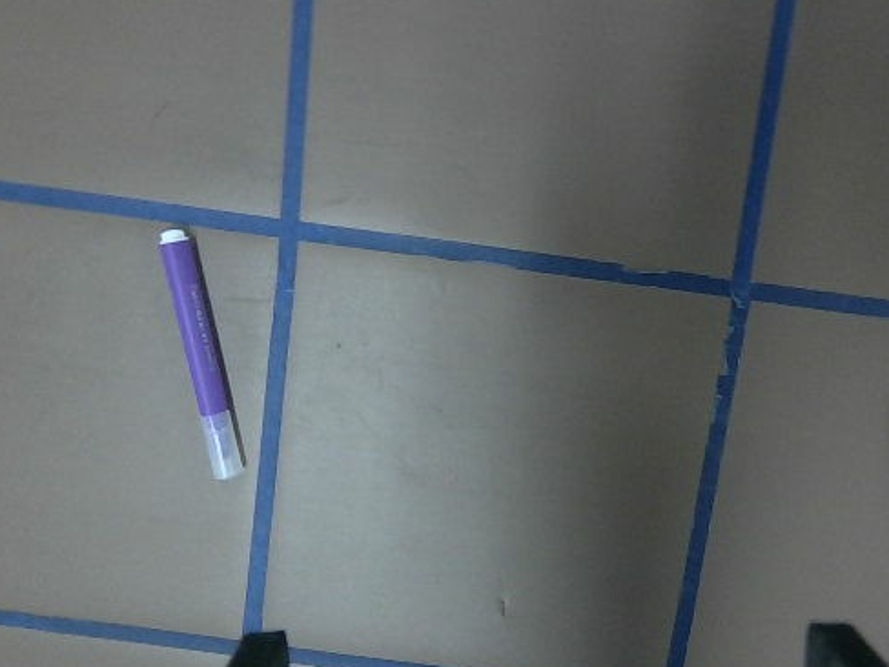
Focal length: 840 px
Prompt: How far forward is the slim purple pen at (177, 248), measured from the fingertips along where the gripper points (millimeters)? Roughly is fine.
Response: 281

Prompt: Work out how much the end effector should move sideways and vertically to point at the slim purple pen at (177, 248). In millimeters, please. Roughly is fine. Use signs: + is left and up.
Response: (+168, +74)

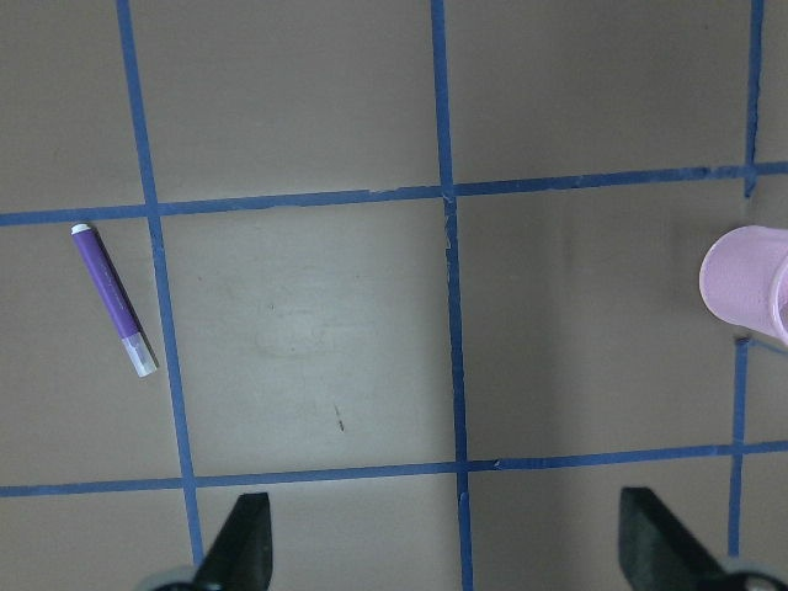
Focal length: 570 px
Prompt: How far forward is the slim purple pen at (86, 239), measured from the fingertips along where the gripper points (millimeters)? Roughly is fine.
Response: 307

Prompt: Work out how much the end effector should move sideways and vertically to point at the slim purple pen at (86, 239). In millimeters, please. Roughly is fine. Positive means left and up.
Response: (+265, +70)

